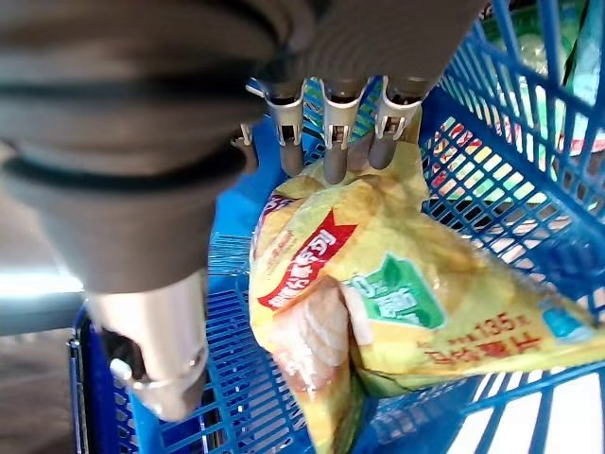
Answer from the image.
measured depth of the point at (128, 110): 53 mm
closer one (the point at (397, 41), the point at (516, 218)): The point at (397, 41)
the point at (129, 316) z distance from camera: 94 mm
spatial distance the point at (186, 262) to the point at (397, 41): 80 mm
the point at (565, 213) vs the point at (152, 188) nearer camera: The point at (152, 188)
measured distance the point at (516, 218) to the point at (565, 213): 43 mm
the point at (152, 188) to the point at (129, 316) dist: 50 mm
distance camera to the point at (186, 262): 89 mm
